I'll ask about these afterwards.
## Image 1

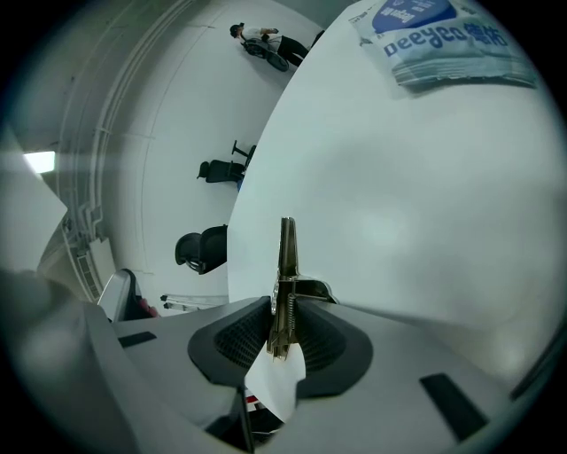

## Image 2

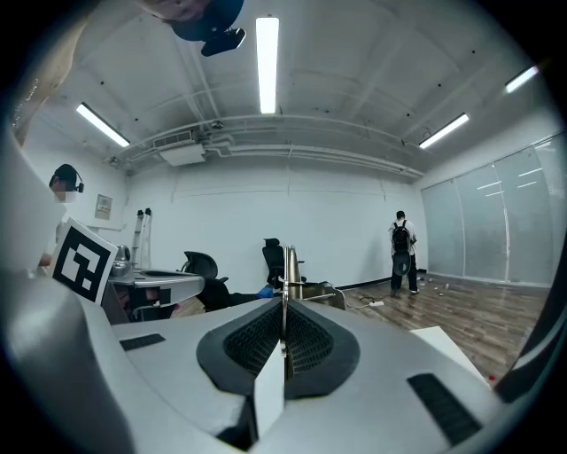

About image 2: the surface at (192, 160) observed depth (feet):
7.4
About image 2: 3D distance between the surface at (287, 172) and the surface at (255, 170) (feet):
2.2
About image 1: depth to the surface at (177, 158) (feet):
5.4
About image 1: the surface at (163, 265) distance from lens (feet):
6.7
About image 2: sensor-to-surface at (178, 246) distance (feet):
7.4
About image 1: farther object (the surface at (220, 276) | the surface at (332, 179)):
surface at (220, 276)
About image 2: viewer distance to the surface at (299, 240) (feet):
8.5
